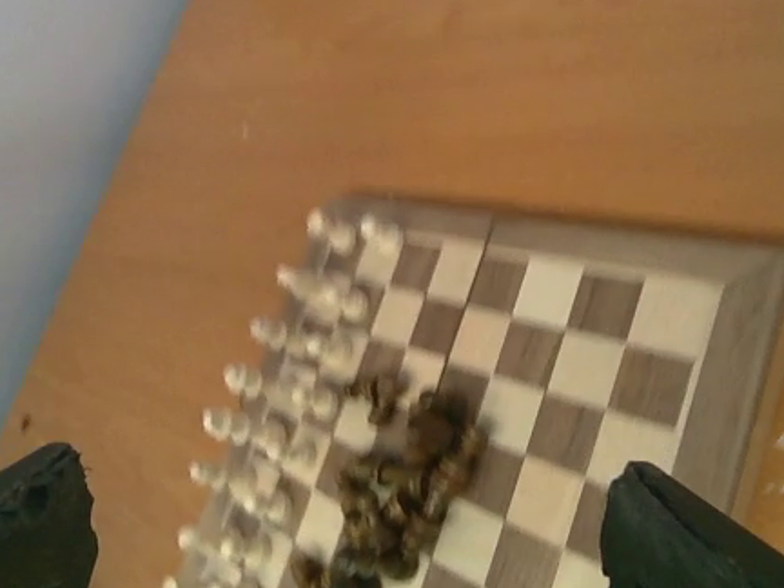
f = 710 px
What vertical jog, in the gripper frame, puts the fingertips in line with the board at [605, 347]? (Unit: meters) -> The gripper should go 0.118 metres down.
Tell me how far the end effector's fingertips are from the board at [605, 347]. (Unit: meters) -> About 0.252 metres from the board.
